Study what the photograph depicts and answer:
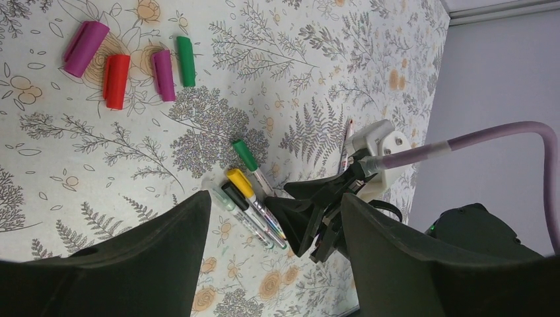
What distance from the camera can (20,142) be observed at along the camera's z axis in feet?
0.609

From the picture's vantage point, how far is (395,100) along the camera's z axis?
57.3cm

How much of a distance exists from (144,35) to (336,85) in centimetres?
27.5

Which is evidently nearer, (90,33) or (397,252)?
(397,252)

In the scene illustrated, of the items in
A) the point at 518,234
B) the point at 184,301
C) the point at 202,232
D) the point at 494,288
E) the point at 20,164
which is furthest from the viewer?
the point at 518,234

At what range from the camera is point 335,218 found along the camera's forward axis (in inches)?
9.69

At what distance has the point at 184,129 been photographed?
26.6 cm

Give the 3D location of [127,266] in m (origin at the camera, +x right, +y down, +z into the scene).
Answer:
(-0.037, 0.025, 0.068)

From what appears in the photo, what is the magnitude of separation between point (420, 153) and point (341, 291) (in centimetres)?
43.6

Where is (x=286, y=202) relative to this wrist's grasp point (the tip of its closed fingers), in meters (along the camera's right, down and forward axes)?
(0.008, 0.026, 0.164)

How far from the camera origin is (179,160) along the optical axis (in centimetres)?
26.7

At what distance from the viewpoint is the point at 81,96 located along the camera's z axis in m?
0.205

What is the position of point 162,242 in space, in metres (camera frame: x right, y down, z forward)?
(-0.037, 0.025, 0.087)

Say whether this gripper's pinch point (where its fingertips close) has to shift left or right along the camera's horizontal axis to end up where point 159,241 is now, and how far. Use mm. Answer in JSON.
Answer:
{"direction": "left", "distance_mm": 35}

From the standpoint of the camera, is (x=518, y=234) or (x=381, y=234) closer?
(x=381, y=234)

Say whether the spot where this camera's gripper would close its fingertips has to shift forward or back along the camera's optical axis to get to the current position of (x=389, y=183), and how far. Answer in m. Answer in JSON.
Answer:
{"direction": "forward", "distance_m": 0.066}

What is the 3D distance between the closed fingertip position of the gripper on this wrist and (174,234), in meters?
0.063

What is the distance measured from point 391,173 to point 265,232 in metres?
0.197

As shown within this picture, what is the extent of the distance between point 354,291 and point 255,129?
0.433m

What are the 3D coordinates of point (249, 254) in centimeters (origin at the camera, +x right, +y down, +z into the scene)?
(-3.9, 11.5, 35.2)

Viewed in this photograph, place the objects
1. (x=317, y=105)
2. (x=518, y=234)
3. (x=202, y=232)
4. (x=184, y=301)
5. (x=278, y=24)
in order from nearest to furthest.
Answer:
(x=184, y=301) → (x=202, y=232) → (x=278, y=24) → (x=317, y=105) → (x=518, y=234)

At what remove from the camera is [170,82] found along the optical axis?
0.238 metres

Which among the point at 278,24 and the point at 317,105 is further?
the point at 317,105

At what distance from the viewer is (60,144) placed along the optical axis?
0.659 feet

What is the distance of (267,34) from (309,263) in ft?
1.100

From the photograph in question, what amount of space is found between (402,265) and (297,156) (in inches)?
12.27

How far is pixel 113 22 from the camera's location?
211 mm
